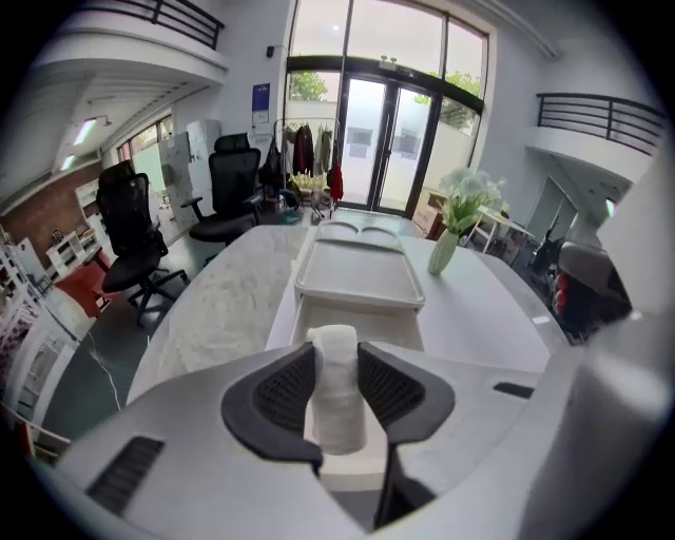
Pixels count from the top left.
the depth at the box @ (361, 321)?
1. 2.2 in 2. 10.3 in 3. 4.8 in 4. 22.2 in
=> 2
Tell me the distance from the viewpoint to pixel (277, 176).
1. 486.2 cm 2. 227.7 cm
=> 2
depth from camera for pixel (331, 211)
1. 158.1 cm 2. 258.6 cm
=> 2
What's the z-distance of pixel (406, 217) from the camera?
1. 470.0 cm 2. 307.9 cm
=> 2
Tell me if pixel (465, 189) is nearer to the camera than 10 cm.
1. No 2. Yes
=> 1
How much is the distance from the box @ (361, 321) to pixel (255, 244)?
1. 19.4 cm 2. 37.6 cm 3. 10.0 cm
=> 2
